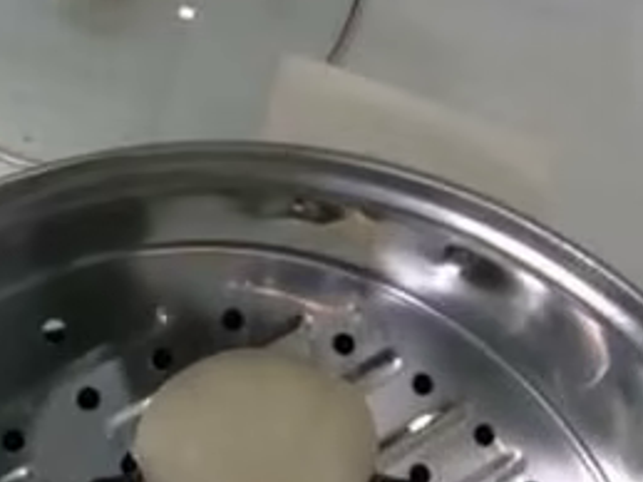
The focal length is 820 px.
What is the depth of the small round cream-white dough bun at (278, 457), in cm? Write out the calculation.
Actual span ≈ 6.5 cm
Endpoints: (135, 457), (376, 457)
Apparent span = 376 - 135 = 241 px
Distance from the camera = focal length * actual span / apparent span = 820 * 6.5 / 241 = 22.1 cm
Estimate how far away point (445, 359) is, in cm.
25.0
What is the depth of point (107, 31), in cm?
41.2
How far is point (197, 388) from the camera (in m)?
0.221
